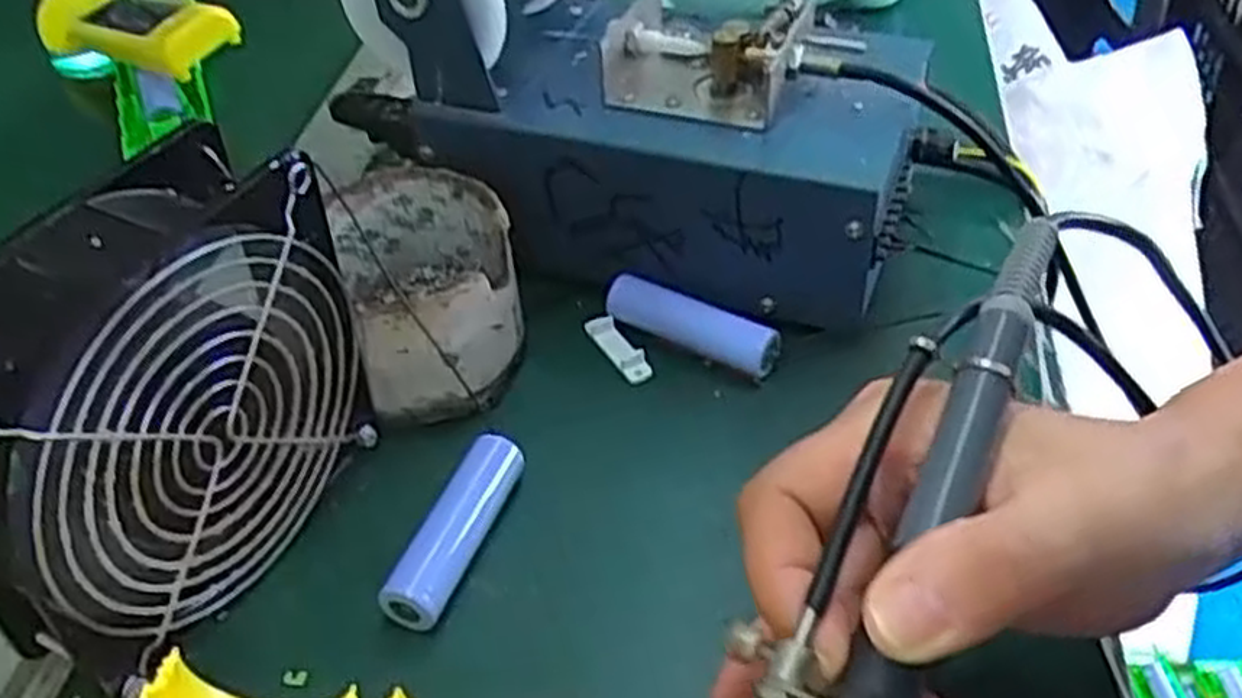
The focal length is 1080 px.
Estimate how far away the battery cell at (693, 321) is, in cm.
39.8
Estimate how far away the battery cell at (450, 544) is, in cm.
33.3
